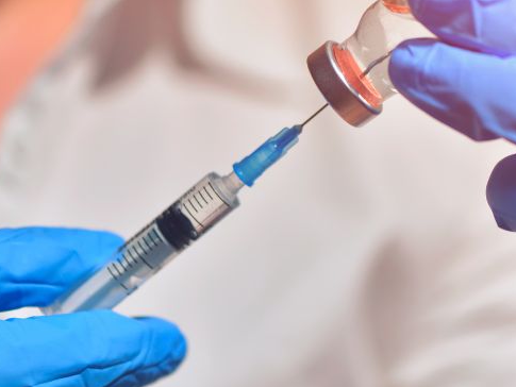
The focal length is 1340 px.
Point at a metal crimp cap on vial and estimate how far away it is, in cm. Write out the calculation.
Location: (342, 86)
Endpoints: (314, 50), (369, 120)
Size in the image = sqrt((369 - 314)^2 + (120 - 50)^2) = 89 px
Physical size: about 2.0 cm
Depth = focal length * physical size / size in the image = 1340 * 2.0 / 89 = 30.1 cm
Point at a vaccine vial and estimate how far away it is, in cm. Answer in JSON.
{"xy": [382, 34], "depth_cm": 31.1}
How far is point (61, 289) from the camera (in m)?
0.332
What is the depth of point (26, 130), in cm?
41.7
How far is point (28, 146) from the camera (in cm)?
41.4
